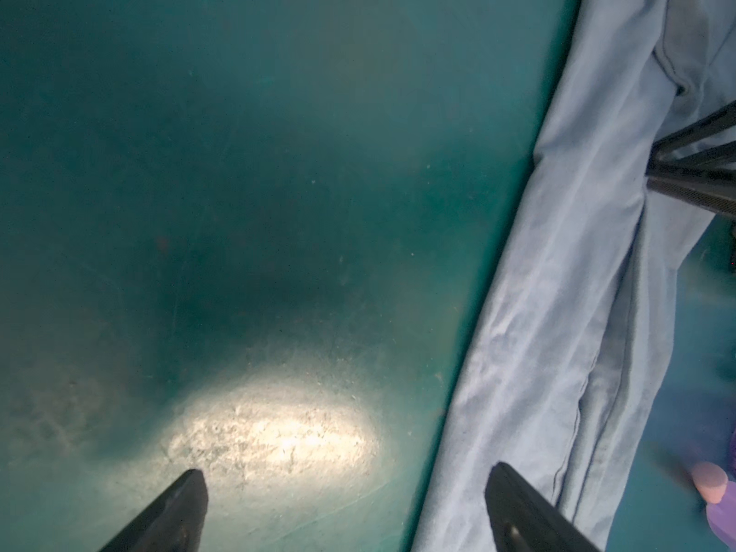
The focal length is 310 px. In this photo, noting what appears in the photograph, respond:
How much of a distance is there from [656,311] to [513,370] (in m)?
0.141

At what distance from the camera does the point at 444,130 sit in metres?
0.163

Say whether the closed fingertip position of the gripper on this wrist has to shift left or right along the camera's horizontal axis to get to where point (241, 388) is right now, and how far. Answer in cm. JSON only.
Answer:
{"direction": "left", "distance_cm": 4.6}

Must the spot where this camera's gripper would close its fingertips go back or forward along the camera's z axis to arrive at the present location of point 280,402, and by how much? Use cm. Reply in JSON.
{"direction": "forward", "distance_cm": 4.3}

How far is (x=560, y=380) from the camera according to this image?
222 millimetres

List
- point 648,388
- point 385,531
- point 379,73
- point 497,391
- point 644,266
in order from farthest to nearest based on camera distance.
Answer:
point 648,388
point 644,266
point 497,391
point 385,531
point 379,73

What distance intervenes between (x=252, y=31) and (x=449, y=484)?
0.236 metres

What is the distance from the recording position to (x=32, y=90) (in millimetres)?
88

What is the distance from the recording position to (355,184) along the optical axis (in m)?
0.143

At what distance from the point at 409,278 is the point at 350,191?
0.052 m

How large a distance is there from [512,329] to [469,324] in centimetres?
3.2

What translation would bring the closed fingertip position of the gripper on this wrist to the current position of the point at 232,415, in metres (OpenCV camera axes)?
(-0.050, 0.002, 0.034)

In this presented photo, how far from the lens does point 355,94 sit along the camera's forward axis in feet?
0.455

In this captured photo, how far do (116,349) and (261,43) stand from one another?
0.120 meters

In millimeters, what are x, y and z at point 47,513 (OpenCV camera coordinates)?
(-114, 78, 98)

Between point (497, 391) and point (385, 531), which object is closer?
point (385, 531)

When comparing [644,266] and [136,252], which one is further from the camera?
[644,266]

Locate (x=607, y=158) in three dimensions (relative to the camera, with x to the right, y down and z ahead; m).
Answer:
(0.151, -0.070, 0.212)

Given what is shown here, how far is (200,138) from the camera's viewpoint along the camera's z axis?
111 millimetres

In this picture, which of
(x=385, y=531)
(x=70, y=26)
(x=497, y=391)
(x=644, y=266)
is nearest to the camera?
(x=70, y=26)

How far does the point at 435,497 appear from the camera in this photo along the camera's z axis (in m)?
0.186

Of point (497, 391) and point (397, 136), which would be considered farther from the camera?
point (497, 391)

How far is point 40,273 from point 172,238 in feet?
0.132

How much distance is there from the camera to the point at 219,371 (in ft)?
0.399

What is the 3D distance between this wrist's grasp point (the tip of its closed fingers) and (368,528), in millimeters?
106

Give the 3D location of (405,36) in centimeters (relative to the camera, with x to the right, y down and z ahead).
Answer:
(1.6, -10.3, 14.8)

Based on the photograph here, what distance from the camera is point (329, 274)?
141mm
